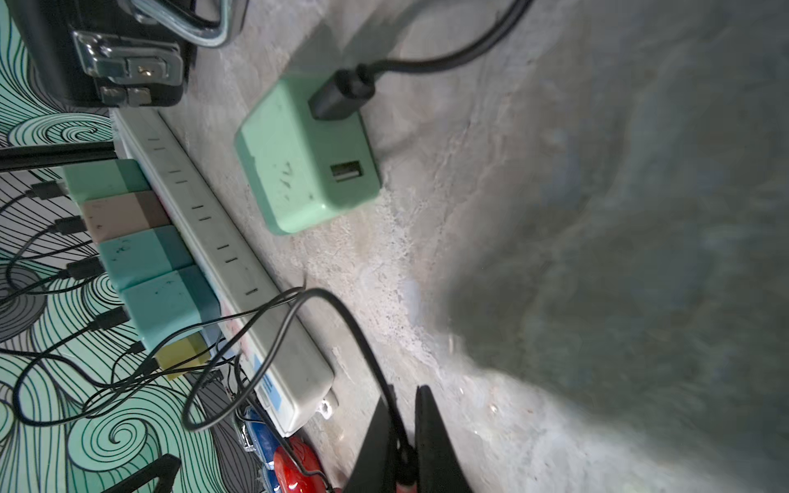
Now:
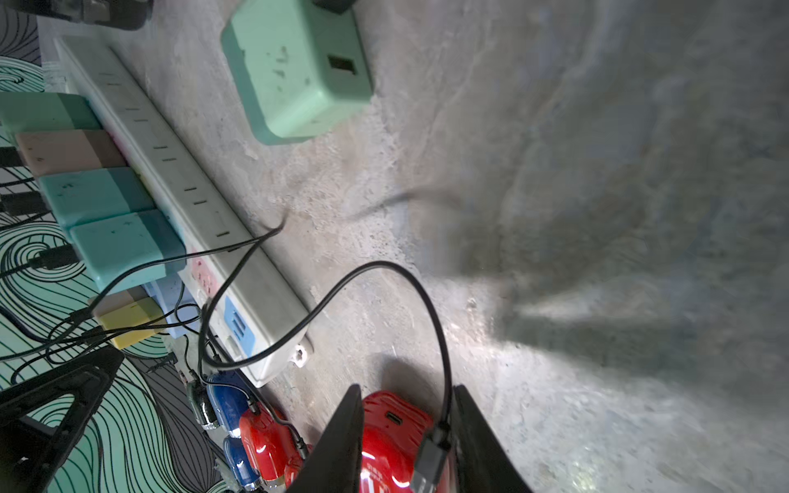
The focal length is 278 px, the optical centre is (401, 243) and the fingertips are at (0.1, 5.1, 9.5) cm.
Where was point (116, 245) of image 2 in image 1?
[159, 305]
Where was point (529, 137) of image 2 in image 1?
[550, 260]
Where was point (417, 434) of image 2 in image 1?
out of view
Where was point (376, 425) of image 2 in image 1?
out of view
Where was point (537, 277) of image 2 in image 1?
[566, 401]
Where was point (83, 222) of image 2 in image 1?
[132, 284]
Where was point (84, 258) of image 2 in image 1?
[132, 319]
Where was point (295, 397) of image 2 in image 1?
[324, 440]
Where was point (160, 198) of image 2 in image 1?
[196, 256]
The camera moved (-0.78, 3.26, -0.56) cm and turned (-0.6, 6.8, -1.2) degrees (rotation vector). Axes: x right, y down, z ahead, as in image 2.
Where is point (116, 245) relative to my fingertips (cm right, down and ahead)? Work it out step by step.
In image 1: (159, 305)
Lens distortion: small
Without the rotation = (159, 305) rotated by (0.6, -6.8, 1.2) degrees = (93, 303)
Parallax in y = 303 - 245 = 58 px
Pixels from centre = 303 - 243 = 60 px
Depth = (focal length * move down - pixels from centre * move ahead) / parallax = (278 * 3.26 - 60 * (-0.56)) / 58 = (906.28 - (-33.6)) / 58 = 939.88 / 58 = 16.2 cm
Right of the camera = (x - centre x) * depth / focal length = (116 - 401) * 16.2 / 278 = -16.6 cm
Down from the camera = (y - centre y) * depth / focal length = (245 - 243) * 16.2 / 278 = 0.1 cm
Offset = (right, down, depth) - fingertips = (-16.6, 0.1, 16.2) - (0.1, 5.1, 9.5) = (-16.7, -5.0, 6.7) cm
If I closed now, would that point be between the fingertips? no
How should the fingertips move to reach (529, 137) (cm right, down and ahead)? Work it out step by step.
In image 1: (550, 260)
Lens distortion: small
Without the rotation = (550, 260) rotated by (0.6, -6.8, 1.2) degrees = (509, 259)
Parallax in y = 259 - 137 = 122 px
Pixels from centre = 259 - 243 = 16 px
Depth = (focal length * move down - pixels from centre * move ahead) / parallax = (278 * 3.26 - 16 * (-0.56)) / 122 = (906.28 - (-8.96)) / 122 = 915.24 / 122 = 7.5 cm
Right of the camera: about 3.5 cm
Down from the camera: about -2.7 cm
Offset = (right, down, depth) - fingertips = (3.5, -2.7, 7.5) - (0.1, 5.1, 9.5) = (3.4, -7.8, -2.0) cm
If I closed now, would that point be between the fingertips? no
